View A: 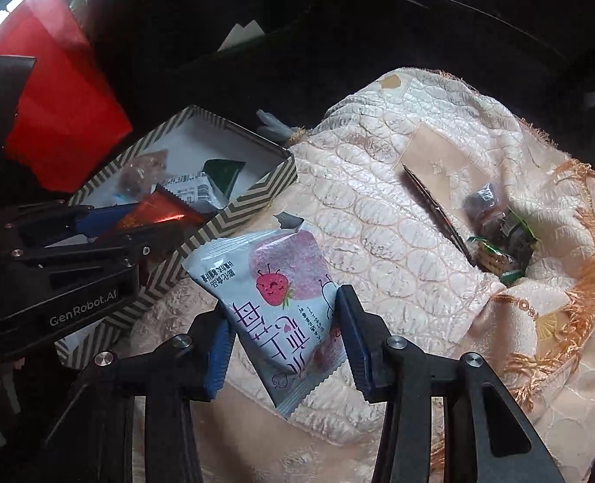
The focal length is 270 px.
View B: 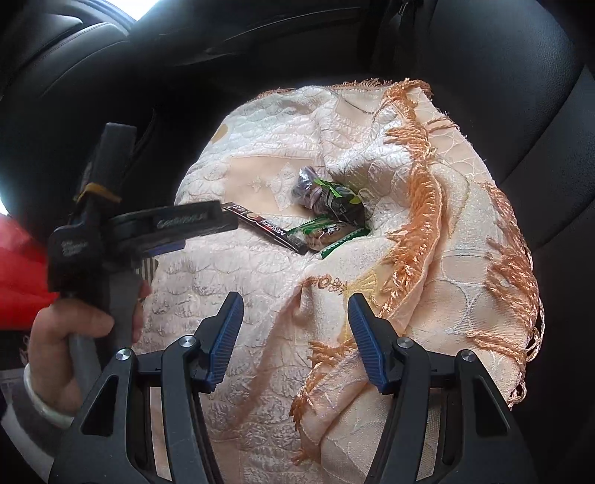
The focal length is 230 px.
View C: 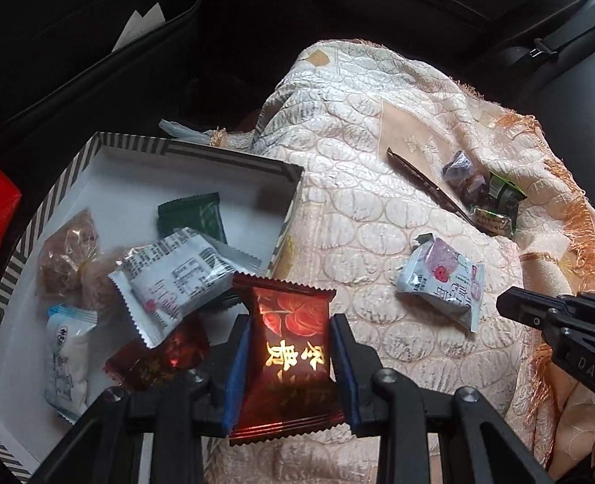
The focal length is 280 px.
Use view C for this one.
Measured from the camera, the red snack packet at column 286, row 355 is 99 mm away.
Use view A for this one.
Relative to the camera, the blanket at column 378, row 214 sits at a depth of 247 mm.
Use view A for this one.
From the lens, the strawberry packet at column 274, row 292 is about 103 mm away.
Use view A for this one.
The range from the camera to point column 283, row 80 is 504 mm.
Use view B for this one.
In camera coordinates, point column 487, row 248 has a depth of 85 mm.
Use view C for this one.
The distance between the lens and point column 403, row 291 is 191 mm.
